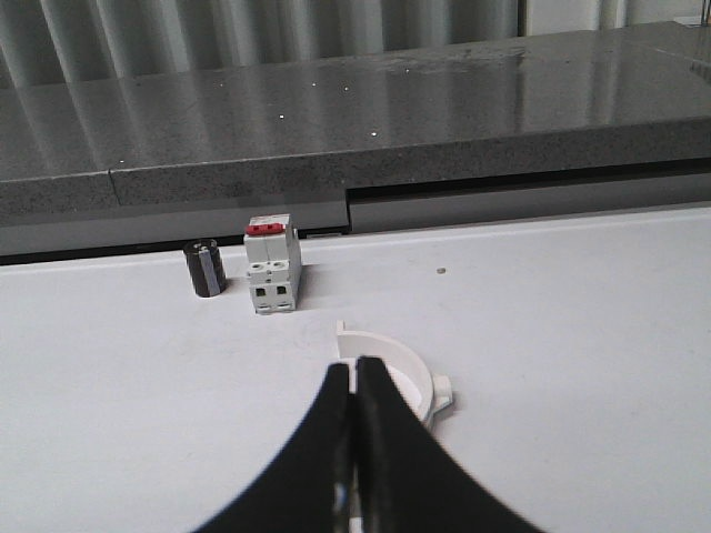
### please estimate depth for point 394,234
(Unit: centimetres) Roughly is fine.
The depth is 57 cm.

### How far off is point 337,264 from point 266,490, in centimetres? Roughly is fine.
46 cm or so.

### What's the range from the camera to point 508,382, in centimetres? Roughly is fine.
The depth is 36 cm.

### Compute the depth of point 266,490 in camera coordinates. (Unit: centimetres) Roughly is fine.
7 cm, roughly.

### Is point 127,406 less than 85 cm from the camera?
Yep.

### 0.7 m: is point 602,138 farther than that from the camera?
Nope.

